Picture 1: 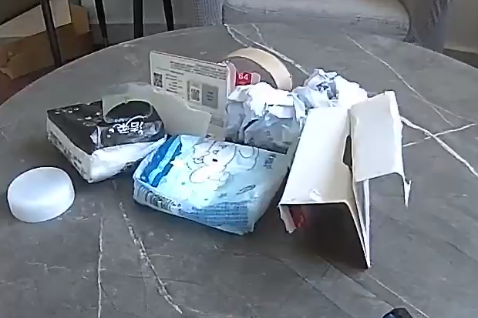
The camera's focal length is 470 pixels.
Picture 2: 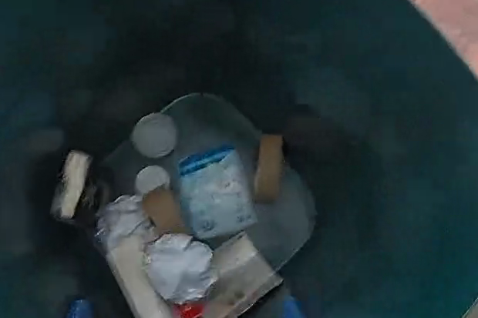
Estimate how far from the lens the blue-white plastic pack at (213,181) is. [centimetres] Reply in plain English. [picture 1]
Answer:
The camera is separated from the blue-white plastic pack at (213,181) by 25.7 cm.
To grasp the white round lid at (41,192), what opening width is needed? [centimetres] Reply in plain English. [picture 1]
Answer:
The real width of the white round lid at (41,192) is roughly 4.0 cm.
